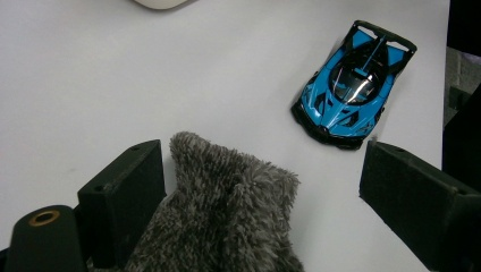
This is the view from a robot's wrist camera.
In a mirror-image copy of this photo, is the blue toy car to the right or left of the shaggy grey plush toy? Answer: left
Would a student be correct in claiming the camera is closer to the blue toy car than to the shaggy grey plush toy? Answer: no
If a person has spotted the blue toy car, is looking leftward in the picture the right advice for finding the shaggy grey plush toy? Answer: yes
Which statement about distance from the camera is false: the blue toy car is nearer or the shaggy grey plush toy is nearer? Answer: the blue toy car is nearer
